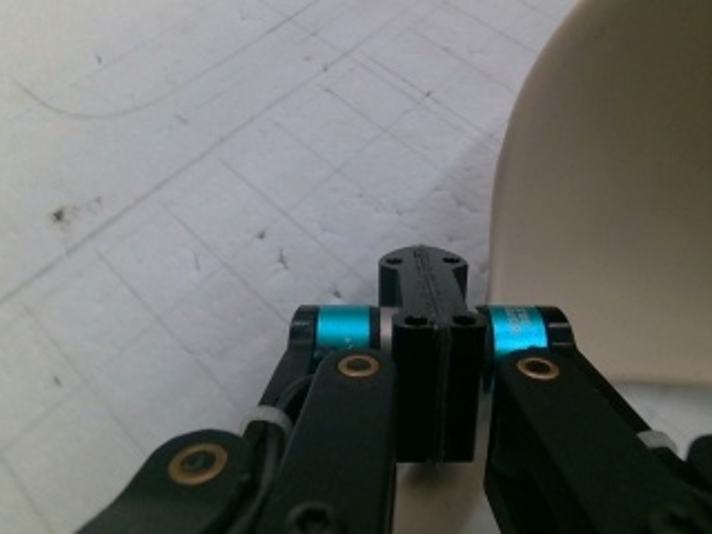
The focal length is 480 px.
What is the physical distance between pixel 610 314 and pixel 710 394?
0.92 inches

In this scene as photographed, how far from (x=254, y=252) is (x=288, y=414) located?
58mm

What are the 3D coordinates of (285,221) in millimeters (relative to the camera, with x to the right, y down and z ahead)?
(-18, -12, 124)

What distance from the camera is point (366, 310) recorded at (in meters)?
0.083

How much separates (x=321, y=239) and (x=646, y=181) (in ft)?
0.236

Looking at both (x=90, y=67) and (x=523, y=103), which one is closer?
(x=523, y=103)

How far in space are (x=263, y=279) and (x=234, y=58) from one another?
79 mm

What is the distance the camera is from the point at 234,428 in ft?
0.331

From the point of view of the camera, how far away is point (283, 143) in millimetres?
136

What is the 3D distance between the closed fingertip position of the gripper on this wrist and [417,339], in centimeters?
4.0

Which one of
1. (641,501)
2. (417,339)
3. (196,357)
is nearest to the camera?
(641,501)

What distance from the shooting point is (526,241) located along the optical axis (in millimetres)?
96

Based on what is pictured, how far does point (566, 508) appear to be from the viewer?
50 mm

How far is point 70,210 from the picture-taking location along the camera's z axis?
126mm

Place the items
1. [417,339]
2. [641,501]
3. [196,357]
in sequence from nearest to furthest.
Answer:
1. [641,501]
2. [417,339]
3. [196,357]

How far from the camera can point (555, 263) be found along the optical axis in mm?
96

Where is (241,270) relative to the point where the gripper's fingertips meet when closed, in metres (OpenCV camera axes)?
(-0.041, -0.007, 0.005)

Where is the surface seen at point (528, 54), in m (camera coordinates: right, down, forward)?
(0.056, -0.069, 0.154)

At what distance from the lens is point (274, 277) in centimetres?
11.7

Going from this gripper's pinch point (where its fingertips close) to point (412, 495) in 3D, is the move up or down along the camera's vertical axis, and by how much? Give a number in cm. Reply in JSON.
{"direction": "down", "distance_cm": 3.4}

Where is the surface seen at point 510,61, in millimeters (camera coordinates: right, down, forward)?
(49, -66, 152)

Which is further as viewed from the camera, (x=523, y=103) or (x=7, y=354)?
(x=7, y=354)

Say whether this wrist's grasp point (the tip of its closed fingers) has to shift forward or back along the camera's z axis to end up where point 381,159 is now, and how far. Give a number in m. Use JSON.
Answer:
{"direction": "forward", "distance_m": 0.021}

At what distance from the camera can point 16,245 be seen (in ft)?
0.398

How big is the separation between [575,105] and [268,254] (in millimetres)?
75

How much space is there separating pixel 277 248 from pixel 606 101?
0.078 m

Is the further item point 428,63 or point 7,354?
point 428,63
